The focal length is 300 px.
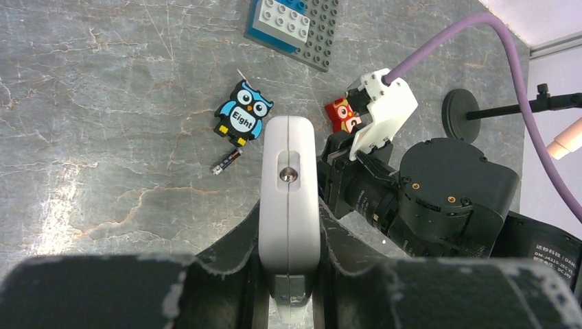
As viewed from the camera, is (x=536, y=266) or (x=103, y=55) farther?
(x=103, y=55)

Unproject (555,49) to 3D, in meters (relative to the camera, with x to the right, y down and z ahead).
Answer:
(0.690, -0.306, 0.778)

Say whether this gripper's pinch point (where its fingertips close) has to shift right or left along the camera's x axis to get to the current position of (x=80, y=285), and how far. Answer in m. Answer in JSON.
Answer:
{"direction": "left", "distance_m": 0.021}

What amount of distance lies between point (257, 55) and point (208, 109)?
0.098 m

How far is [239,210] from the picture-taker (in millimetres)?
357

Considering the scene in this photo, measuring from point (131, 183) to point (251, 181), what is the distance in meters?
0.131

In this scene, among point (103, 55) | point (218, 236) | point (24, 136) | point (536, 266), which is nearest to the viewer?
point (536, 266)

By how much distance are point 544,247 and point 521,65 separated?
2.513ft

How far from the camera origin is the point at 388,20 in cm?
50.3

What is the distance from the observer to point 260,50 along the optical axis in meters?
0.377

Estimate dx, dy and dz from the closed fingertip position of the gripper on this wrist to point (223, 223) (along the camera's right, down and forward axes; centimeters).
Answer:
(-8.2, 4.9, 19.7)

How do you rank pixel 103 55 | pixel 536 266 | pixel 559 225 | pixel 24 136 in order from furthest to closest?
pixel 559 225 > pixel 103 55 > pixel 24 136 > pixel 536 266

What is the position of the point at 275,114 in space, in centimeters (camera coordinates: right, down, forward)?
(-2.6, -6.5, 38.6)

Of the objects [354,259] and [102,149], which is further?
[102,149]

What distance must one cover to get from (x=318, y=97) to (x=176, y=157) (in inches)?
8.28

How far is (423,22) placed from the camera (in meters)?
0.550

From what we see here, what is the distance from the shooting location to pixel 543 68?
0.797 m

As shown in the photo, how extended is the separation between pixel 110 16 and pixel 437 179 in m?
0.336

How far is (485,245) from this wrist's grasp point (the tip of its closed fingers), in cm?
14.0

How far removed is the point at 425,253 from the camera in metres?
0.235

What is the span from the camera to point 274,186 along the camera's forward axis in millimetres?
85

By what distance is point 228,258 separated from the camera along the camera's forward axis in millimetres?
82

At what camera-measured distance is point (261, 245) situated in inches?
3.15

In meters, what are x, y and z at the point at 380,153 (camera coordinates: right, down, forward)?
(0.086, -0.011, 0.298)

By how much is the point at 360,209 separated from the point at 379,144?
0.217ft

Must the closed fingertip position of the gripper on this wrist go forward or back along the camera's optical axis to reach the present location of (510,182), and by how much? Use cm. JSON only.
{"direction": "forward", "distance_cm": 2.7}

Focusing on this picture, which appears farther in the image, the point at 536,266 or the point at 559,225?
the point at 559,225
